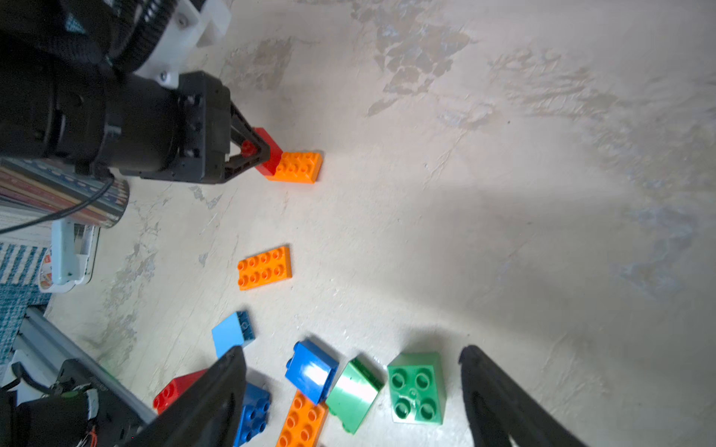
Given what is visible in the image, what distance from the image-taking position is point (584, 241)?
0.585 ft

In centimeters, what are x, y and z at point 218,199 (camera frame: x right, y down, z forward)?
(-18.2, -2.8, 34.0)

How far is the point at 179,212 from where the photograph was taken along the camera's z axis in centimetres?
36.8

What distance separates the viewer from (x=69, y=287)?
0.43 meters

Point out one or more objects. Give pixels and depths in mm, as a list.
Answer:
- green square brick (416, 387): 166 mm

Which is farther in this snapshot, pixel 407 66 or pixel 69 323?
pixel 69 323

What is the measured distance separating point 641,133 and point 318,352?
29.6cm

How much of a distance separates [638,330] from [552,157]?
12.0 cm

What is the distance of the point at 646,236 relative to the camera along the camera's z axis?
0.546ft

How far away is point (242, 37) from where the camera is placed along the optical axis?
405 millimetres

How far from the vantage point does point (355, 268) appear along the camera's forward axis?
0.24 meters

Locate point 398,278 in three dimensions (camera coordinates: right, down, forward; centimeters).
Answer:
(3.9, 4.7, 22.3)

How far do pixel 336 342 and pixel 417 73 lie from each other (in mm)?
262

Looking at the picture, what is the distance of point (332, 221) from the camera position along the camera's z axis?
0.26m

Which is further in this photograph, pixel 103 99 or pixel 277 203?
pixel 277 203

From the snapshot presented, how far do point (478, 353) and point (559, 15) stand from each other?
28.3 centimetres

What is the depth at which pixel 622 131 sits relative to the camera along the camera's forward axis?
0.18 m
